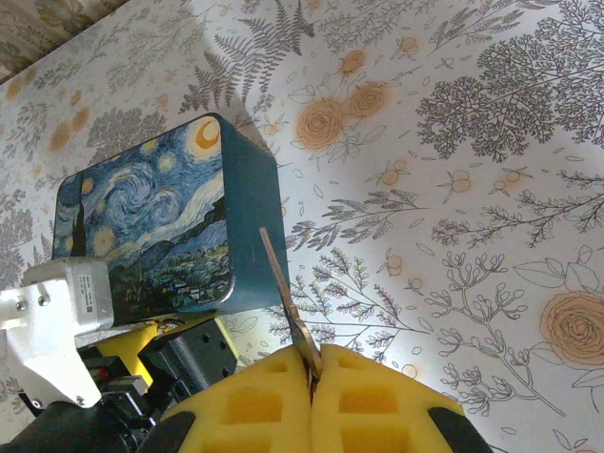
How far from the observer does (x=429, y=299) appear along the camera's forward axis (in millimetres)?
235

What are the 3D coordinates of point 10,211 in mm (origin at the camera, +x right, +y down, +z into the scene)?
(-385, -20, 489)

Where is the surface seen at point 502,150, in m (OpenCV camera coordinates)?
(0.128, -0.049, 0.234)

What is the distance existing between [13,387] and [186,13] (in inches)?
17.73

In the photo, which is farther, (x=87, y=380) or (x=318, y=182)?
(x=318, y=182)

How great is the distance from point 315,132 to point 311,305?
0.14 m

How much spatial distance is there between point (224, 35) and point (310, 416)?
1.296ft

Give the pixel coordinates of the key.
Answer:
[285,288]

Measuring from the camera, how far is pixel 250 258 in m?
0.23

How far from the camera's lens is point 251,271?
230 millimetres

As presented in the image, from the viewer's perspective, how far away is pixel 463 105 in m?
0.25

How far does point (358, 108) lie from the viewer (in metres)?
0.29

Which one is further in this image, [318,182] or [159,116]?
[159,116]

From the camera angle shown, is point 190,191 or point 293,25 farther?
point 293,25

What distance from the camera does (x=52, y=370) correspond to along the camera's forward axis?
0.622 ft

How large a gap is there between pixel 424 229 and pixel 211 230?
5.42 inches

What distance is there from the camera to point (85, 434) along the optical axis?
0.595ft

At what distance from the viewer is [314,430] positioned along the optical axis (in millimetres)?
58
